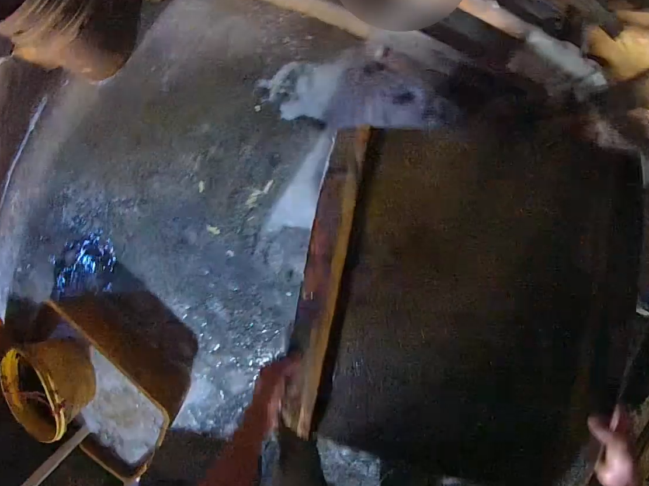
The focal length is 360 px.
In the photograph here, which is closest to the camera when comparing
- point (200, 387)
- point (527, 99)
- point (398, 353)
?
point (398, 353)

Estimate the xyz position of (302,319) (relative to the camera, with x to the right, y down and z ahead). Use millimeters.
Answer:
(-35, 119, 552)

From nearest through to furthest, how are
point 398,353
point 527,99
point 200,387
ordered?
point 398,353 < point 527,99 < point 200,387

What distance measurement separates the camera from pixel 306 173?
1.09m

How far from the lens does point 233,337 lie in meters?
1.11

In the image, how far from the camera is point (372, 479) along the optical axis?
1130mm

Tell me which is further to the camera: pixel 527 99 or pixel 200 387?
pixel 200 387

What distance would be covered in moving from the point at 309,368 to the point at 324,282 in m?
0.13

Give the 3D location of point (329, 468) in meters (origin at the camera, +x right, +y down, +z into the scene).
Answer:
(0.000, 0.740, 1.019)

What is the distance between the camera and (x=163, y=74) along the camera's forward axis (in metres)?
1.09

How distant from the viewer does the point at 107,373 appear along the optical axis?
0.87m

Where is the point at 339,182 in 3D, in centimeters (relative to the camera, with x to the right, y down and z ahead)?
(2.3, -9.5, 56.5)

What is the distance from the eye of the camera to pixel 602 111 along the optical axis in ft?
2.04

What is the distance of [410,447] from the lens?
1.795 feet

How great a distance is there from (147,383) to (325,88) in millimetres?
1150

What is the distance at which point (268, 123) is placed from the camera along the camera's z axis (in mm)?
1097

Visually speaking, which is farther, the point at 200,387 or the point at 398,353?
the point at 200,387

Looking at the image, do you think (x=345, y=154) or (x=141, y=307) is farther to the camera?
(x=141, y=307)

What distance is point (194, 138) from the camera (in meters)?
1.10

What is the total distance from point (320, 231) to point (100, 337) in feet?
3.30

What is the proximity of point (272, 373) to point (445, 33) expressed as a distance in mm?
904

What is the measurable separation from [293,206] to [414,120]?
462 millimetres

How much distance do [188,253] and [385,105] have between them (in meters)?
0.78
